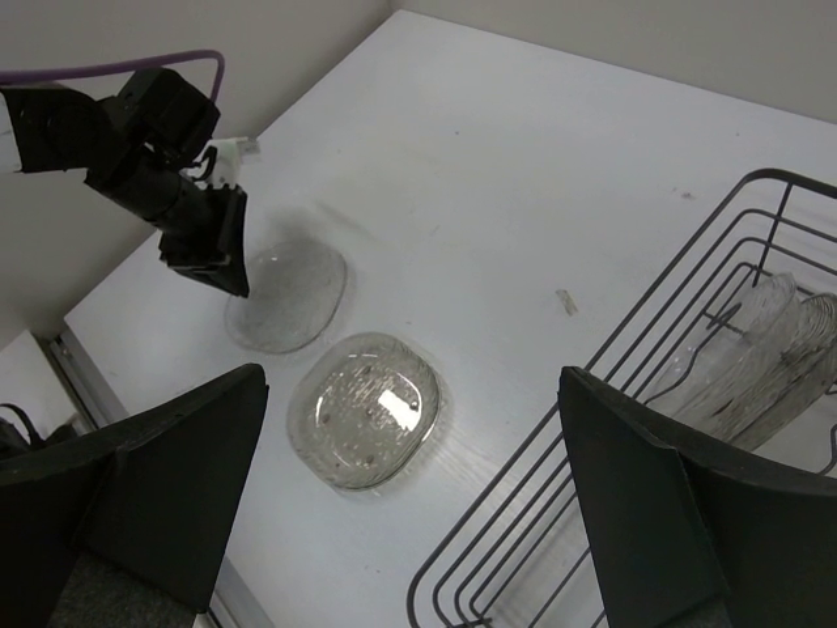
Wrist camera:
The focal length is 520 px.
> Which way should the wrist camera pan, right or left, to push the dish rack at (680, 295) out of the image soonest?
left
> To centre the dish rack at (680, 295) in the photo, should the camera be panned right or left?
right
